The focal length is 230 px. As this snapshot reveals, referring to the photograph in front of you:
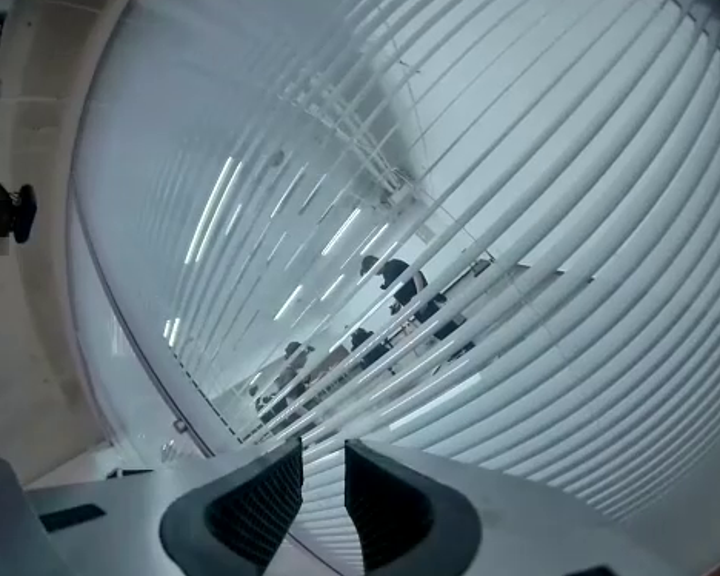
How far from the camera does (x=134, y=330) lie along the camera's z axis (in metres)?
0.359

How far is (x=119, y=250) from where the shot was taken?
13.48 inches

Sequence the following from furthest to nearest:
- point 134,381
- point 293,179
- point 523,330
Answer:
point 134,381 > point 293,179 > point 523,330

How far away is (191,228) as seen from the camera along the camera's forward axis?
0.840 ft

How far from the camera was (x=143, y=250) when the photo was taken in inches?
11.96

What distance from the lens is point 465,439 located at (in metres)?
0.185

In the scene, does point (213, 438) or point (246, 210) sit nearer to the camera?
point (246, 210)

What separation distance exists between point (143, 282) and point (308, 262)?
0.355m

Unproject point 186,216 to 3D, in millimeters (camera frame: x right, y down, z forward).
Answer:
(-225, -103, 255)

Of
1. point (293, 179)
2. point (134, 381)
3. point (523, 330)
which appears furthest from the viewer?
point (134, 381)

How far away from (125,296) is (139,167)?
10.92 inches

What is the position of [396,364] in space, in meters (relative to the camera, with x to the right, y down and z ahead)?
(0.034, 0.068, 0.205)

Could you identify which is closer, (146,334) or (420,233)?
(420,233)

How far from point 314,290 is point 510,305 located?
0.553 ft

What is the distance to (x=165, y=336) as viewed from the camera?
31.8 centimetres

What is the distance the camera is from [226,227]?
0.780 feet

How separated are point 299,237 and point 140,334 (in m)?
0.441

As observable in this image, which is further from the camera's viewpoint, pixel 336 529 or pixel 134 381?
pixel 134 381

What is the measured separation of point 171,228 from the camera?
0.886ft

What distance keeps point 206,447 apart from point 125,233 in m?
0.456

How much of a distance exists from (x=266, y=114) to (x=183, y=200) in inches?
6.34

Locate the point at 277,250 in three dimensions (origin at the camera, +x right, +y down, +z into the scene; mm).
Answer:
(-82, -40, 226)

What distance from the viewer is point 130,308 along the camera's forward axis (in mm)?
354
